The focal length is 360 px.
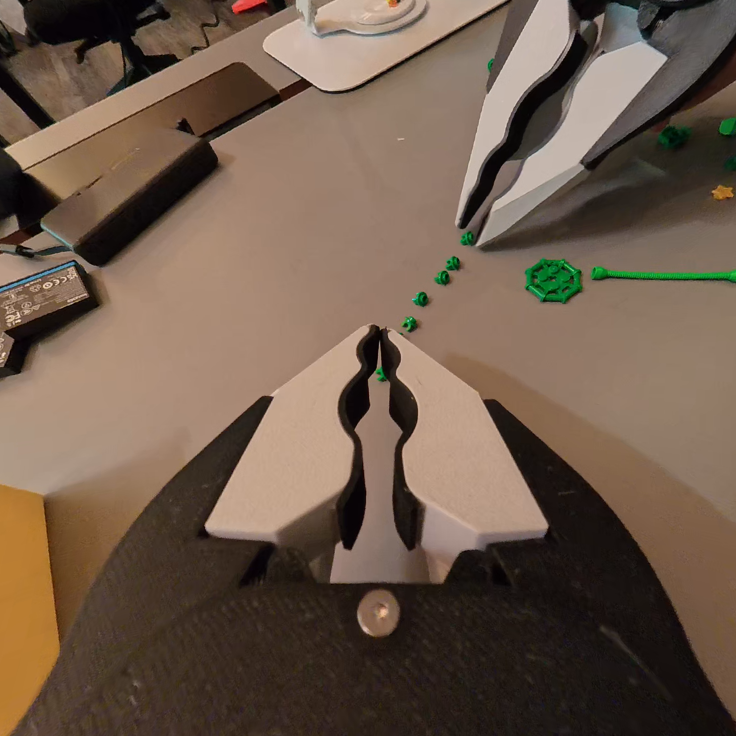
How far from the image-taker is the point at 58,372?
234 mm

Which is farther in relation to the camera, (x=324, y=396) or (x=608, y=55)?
(x=608, y=55)

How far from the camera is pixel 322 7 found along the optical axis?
1.312 feet

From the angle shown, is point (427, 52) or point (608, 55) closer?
point (608, 55)

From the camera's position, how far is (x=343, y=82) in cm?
32.2

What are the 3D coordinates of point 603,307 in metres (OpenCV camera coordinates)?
(0.123, -0.031, 0.181)

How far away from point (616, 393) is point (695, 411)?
0.102 feet

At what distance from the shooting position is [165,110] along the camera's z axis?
0.366 m

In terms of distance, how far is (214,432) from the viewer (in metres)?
0.194

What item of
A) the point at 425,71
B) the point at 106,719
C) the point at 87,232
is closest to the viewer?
the point at 106,719

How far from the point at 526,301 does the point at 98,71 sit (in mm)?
3214

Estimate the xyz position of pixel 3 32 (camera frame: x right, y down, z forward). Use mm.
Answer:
(-2663, -2452, 2765)

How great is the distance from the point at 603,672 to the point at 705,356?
7.02 inches

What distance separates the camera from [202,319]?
23.2 centimetres

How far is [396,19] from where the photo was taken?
0.346m

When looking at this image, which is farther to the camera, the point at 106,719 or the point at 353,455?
the point at 353,455

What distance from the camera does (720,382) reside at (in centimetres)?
15.3

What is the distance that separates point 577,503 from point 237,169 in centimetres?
33.2

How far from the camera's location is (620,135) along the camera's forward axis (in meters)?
0.143

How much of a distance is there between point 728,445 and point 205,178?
374mm

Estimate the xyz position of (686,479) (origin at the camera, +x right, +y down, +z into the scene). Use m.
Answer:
(0.130, 0.046, 0.140)

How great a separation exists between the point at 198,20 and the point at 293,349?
3246 mm

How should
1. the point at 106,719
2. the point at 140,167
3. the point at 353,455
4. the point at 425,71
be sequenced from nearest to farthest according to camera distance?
1. the point at 106,719
2. the point at 353,455
3. the point at 140,167
4. the point at 425,71
